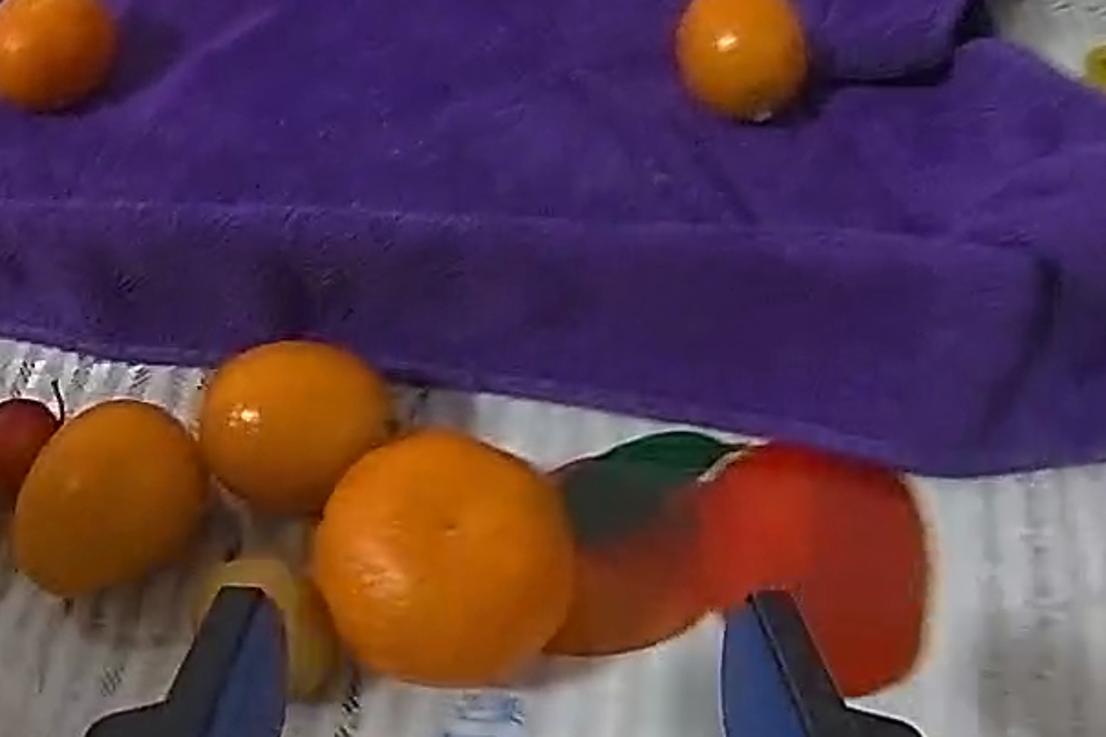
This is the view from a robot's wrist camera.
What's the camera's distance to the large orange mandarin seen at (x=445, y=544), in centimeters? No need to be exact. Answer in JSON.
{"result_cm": 17}
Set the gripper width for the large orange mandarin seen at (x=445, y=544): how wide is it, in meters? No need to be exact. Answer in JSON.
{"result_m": 0.04}
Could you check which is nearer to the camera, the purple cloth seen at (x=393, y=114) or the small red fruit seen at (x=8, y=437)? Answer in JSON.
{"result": "small red fruit"}
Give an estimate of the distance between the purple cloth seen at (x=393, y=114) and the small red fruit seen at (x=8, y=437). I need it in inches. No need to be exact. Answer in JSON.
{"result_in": 5}
